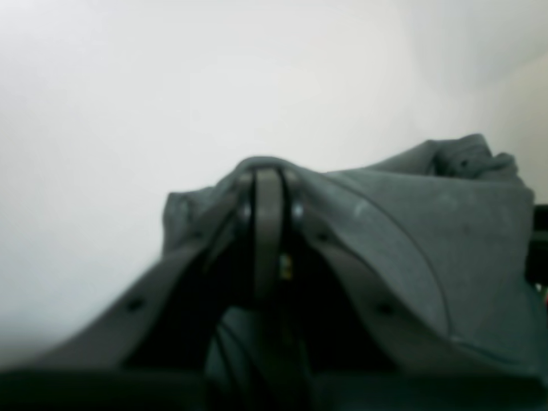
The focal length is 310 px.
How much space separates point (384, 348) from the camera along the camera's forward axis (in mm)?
57

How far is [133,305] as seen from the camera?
0.064 meters

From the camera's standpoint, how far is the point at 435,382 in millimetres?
42

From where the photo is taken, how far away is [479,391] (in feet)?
0.136

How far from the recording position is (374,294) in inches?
2.74

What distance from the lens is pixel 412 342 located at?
0.058m

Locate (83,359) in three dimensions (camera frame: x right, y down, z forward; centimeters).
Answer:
(-3.3, 2.6, 5.1)

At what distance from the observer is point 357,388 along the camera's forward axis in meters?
0.041

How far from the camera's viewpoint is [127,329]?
0.057 m

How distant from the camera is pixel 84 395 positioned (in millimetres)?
38
